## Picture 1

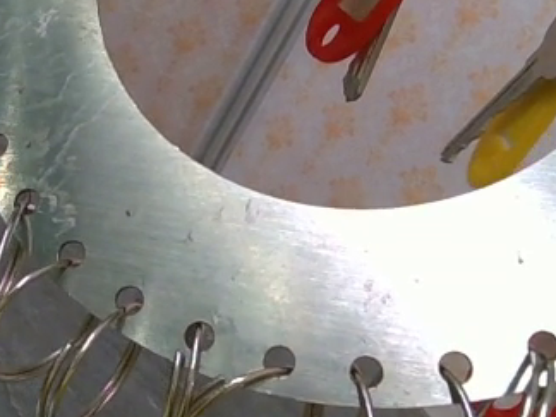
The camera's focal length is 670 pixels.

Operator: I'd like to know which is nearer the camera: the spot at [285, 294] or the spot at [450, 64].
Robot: spot at [285, 294]
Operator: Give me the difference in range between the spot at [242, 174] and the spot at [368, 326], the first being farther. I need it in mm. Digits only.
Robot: 833
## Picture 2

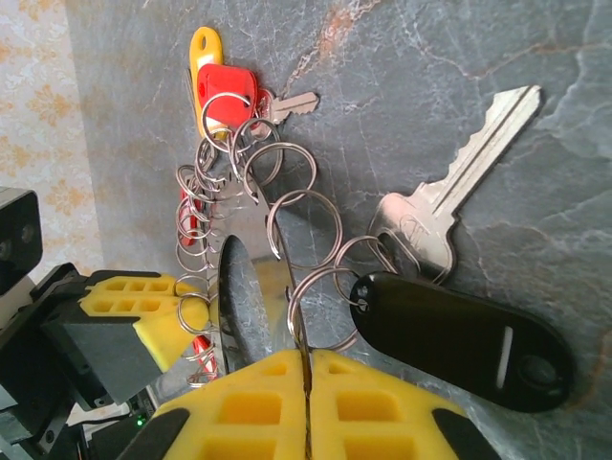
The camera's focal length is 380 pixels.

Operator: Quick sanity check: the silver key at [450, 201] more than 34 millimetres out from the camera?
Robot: Yes
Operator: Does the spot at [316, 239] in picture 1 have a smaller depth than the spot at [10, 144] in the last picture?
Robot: Yes
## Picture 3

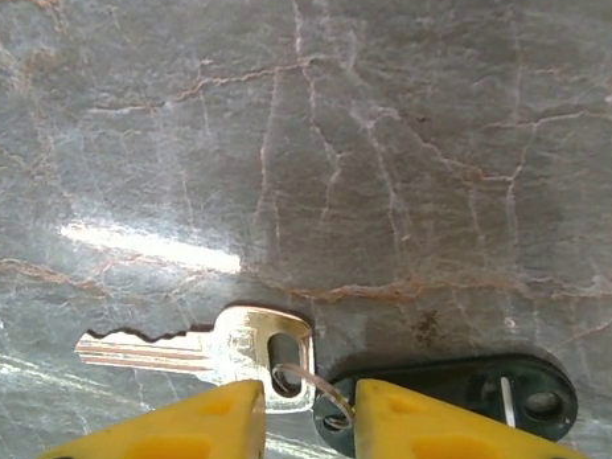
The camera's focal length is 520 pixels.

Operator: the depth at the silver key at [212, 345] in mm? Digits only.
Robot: 106
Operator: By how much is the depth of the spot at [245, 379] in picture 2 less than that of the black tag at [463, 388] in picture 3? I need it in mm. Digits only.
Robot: 23
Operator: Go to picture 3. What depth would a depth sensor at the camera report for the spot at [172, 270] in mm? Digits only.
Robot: 101
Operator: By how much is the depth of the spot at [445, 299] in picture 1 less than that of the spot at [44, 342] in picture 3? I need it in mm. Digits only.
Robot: 24
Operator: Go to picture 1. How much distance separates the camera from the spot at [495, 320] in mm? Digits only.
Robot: 90
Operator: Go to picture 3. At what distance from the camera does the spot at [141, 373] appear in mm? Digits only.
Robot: 113
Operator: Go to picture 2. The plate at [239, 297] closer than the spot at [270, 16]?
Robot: No
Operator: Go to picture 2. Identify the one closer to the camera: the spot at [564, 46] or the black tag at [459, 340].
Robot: spot at [564, 46]
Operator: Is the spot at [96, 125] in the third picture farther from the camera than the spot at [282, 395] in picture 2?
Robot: Yes
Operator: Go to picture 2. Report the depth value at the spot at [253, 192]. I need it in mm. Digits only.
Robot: 135
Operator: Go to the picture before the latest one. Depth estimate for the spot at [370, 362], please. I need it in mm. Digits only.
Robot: 114
